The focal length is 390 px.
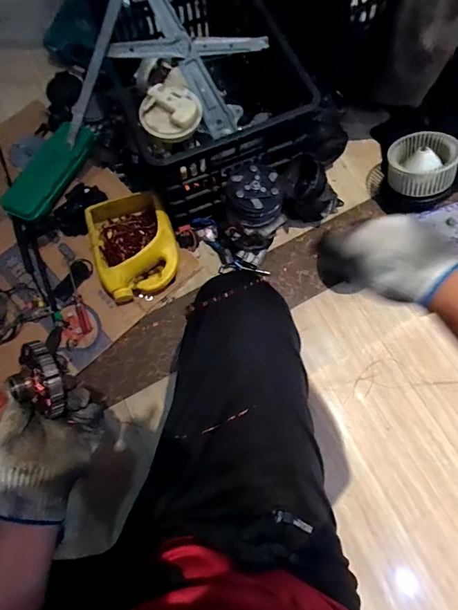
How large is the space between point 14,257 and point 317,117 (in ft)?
2.51

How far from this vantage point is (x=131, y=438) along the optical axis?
0.86 m

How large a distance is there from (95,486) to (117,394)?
7.49 inches

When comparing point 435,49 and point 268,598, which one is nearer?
point 268,598

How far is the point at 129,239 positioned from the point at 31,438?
0.59m

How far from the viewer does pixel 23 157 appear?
1.09 m

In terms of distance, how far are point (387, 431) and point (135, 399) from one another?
1.743 ft

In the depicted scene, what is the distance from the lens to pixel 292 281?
3.031 ft

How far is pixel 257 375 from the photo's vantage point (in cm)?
45.7

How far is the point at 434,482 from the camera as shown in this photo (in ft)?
2.57

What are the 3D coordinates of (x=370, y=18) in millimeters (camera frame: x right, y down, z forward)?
(271, -549, 756)

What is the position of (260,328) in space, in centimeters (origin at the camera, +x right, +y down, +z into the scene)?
(3.7, 2.7, 46.3)

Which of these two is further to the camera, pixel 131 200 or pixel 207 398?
pixel 131 200

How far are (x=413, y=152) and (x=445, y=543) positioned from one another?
80.7 cm

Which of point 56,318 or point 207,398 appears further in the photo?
point 56,318

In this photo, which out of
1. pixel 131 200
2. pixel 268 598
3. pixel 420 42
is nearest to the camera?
pixel 268 598

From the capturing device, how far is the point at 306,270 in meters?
0.93

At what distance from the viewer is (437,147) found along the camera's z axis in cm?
87.1

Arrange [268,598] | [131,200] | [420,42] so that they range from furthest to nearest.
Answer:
[131,200]
[420,42]
[268,598]

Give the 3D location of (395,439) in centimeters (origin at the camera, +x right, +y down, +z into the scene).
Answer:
(34.4, 27.8, 81.5)

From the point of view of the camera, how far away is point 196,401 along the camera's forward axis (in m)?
0.44

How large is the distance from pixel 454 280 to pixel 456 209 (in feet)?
2.00

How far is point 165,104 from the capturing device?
77.3 cm
